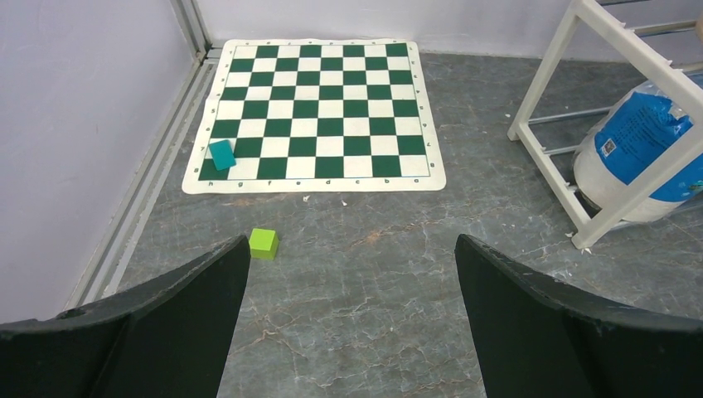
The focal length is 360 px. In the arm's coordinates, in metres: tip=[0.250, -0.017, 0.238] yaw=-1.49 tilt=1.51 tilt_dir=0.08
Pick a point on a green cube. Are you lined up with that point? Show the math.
Green cube: pixel (264, 238)
Spot straight below the gripper: (354, 365)
Gap right in the image ~ -0.096 m
Gap up in the image ~ 0.120 m
Image right, in the arm's axes = (cos(yaw), sin(yaw)) = (cos(-1.49), sin(-1.49)) = (0.081, -0.997)
Image up, in the arm's axes = (-sin(yaw), cos(yaw)) = (0.997, 0.081)
Move = gap right * image right + gap up * image up = -0.096 * (0.081, -0.997) + 0.120 * (0.997, 0.081) = (0.112, 0.105) m
New position = tip + move = (0.250, -0.017) + (0.112, 0.105) = (0.362, 0.088) m
Length of the move = sqrt(0.112**2 + 0.105**2) = 0.154 m
Lined up (within 0.02 m)? 0.154 >= 0.02, so no
